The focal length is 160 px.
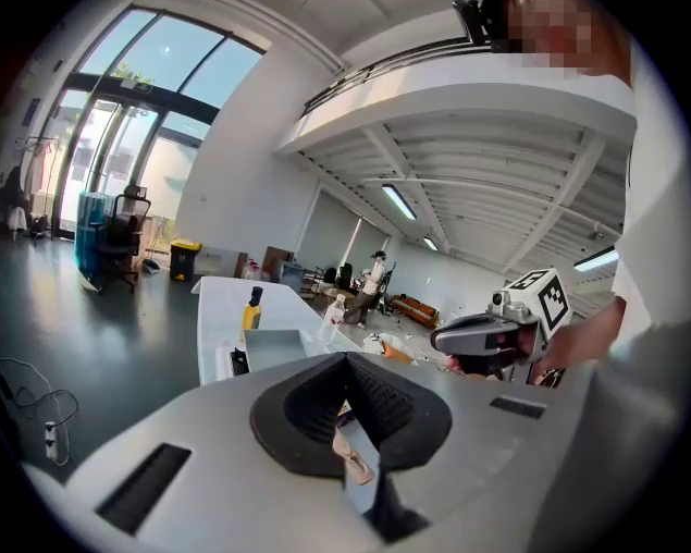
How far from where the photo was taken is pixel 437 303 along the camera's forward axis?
507.7 centimetres

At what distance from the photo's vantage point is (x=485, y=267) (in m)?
4.20

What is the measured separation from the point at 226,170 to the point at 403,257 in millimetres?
5711

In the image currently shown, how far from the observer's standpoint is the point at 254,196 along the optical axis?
2.49 m

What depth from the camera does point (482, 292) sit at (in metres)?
4.22

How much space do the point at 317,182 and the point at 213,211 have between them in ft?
6.86

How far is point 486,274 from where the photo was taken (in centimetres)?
417.4

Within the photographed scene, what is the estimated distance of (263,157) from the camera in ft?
7.58

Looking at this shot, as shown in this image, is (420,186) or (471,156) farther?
(420,186)

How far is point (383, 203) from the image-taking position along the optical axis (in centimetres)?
392.2

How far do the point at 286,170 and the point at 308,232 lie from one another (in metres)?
1.38

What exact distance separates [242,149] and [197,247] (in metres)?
1.75

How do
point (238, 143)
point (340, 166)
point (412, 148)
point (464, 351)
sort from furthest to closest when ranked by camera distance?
point (340, 166), point (238, 143), point (412, 148), point (464, 351)

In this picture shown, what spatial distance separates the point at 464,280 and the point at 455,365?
18.821 feet

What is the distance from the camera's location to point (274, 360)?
35.8 centimetres

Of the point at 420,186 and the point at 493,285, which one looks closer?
the point at 420,186

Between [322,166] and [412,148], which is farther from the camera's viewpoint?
[322,166]

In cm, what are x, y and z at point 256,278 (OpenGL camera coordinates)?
(-143.5, -2.9, -245.3)

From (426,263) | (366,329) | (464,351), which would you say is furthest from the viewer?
(426,263)

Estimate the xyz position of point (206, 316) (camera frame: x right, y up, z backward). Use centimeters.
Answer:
(-53.5, -15.5, -51.2)

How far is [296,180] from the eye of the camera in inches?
113.53

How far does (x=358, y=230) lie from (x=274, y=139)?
3.07 meters

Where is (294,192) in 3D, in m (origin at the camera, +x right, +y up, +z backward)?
(-1.009, 1.670, -2.953)
